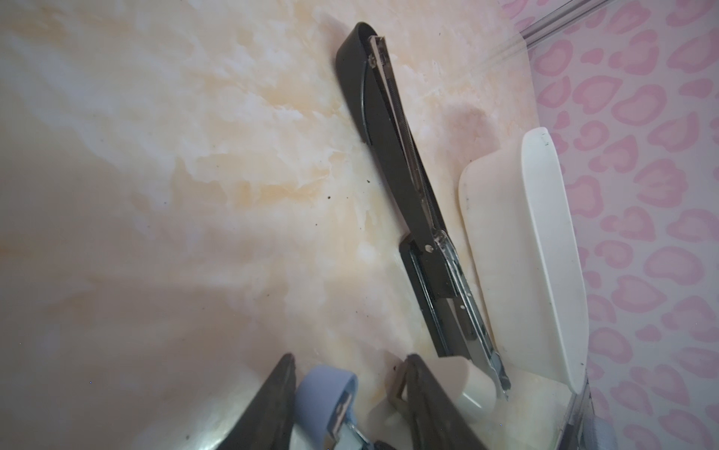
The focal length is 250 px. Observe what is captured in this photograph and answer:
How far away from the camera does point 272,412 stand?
0.07 metres

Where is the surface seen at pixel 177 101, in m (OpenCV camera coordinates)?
(-0.075, -0.050, 0.109)

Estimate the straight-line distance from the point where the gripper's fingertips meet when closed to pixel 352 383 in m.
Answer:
0.01

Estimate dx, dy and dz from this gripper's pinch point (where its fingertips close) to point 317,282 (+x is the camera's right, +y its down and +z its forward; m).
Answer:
(-0.018, -0.020, 0.050)

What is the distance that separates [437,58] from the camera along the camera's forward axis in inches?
10.92

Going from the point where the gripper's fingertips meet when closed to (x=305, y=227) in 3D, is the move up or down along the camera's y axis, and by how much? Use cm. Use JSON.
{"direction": "up", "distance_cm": 4.9}

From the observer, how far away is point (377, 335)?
0.17 metres

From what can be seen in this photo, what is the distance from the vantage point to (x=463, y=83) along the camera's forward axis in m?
0.32

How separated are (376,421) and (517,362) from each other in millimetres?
189

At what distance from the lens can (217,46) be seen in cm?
12.3

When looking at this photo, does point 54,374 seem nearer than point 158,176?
Yes

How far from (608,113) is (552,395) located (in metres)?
0.54

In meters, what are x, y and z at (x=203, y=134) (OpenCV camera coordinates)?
(-0.066, -0.038, 0.114)

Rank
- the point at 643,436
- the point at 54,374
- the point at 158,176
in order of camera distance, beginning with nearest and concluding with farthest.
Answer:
the point at 54,374 → the point at 158,176 → the point at 643,436

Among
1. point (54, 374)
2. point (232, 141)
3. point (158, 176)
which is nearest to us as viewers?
point (54, 374)

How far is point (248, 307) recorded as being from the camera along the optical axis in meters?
0.12

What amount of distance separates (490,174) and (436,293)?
0.12 meters

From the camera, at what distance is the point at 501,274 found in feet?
0.80

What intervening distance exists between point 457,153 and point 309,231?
21.2 centimetres

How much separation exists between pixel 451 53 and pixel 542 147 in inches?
6.02

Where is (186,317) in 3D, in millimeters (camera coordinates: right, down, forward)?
(-66, 35, 102)

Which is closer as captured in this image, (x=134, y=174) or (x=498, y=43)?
(x=134, y=174)

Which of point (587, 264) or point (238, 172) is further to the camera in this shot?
point (587, 264)

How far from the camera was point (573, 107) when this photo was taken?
1.885 feet

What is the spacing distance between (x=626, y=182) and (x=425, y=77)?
0.57 m

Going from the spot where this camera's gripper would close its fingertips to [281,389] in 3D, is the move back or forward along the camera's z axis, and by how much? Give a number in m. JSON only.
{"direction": "back", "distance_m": 0.019}

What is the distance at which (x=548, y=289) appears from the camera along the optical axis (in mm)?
214
